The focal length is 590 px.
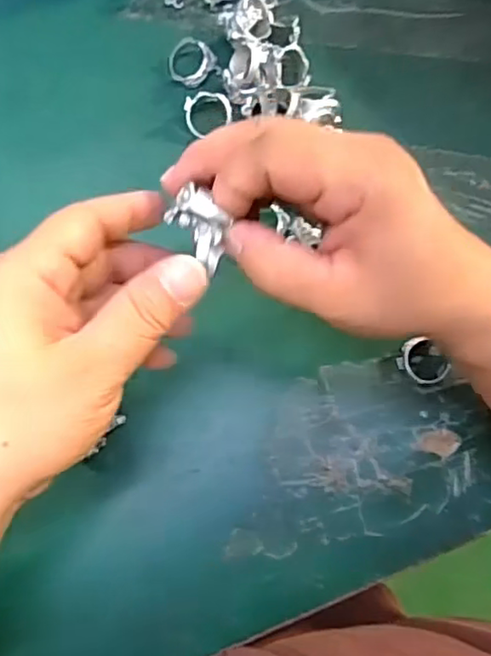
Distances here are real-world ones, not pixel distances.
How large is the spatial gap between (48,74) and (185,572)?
11.51 inches

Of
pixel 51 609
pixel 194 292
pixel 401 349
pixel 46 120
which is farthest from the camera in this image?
pixel 46 120

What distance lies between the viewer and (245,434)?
301 mm

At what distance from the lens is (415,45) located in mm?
364

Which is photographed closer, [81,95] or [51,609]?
[51,609]

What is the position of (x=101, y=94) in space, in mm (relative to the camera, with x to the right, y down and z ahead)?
(-86, -139, 353)

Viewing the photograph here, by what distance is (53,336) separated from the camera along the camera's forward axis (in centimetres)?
19.3

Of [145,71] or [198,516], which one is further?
[145,71]

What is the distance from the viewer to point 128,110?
0.351m

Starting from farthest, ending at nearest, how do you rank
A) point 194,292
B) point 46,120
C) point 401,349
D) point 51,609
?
point 46,120
point 401,349
point 51,609
point 194,292

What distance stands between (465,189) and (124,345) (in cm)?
23.6

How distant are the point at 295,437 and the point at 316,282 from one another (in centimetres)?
11.1

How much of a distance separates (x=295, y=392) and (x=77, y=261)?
14.4cm

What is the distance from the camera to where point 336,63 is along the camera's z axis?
35.4 centimetres

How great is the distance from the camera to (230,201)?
0.714 ft

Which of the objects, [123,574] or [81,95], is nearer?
[123,574]

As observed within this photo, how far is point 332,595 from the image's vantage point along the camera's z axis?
28.8 cm

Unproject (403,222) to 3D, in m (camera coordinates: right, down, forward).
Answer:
(0.054, -0.036, 0.205)

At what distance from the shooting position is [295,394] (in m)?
0.309

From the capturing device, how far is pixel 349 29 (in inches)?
14.22

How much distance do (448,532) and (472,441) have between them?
47 mm

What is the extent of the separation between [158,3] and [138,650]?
36.0cm

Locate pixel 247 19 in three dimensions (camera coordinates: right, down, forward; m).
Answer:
(0.001, -0.173, 0.335)
